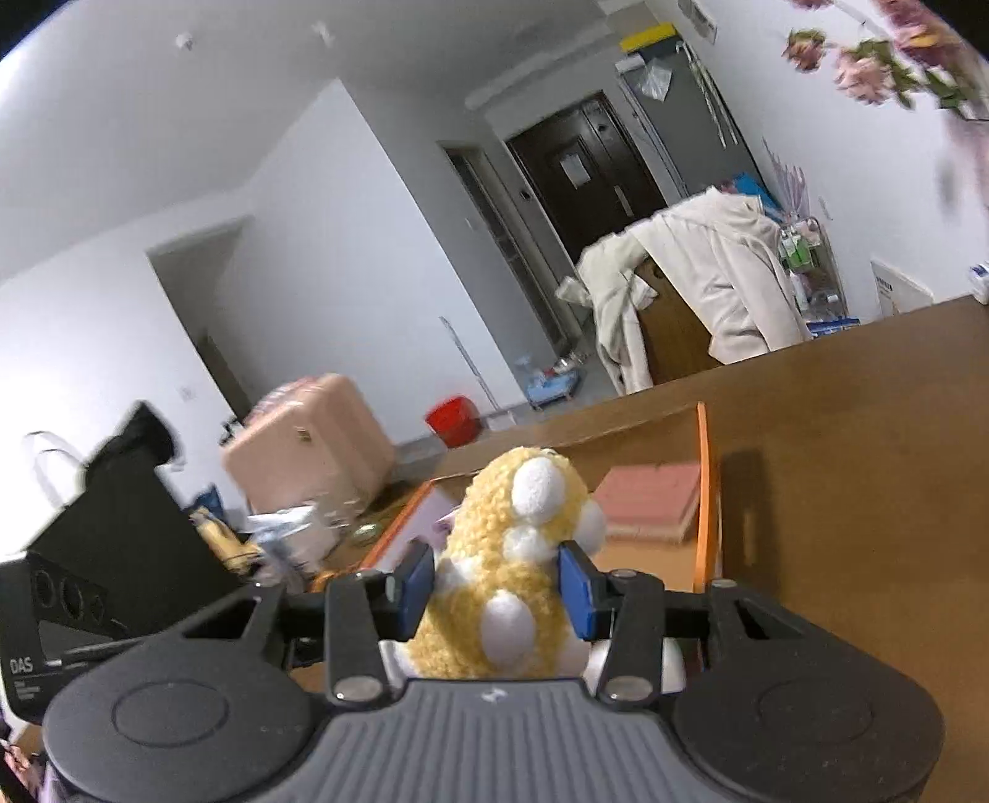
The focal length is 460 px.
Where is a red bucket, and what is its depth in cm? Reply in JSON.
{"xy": [455, 420], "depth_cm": 313.5}
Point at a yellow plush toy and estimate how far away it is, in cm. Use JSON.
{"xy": [513, 569], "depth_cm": 13.4}
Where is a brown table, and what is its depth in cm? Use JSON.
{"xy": [866, 495], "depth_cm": 26.4}
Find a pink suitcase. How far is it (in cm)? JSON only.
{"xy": [309, 439], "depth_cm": 70.8}
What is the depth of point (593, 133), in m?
3.641
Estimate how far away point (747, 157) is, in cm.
203.8
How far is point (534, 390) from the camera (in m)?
3.037
